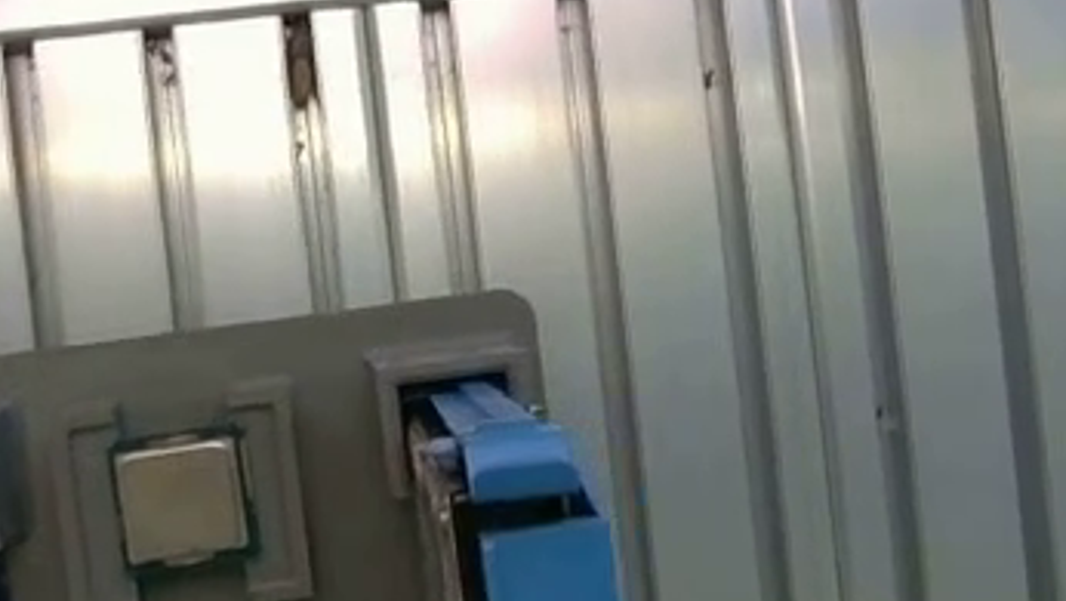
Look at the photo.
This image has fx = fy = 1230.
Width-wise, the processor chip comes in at 0.034 m.
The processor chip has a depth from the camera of 0.325 m.
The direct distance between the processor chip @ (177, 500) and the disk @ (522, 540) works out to 0.157 m.
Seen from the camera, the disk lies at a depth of 0.190 m.
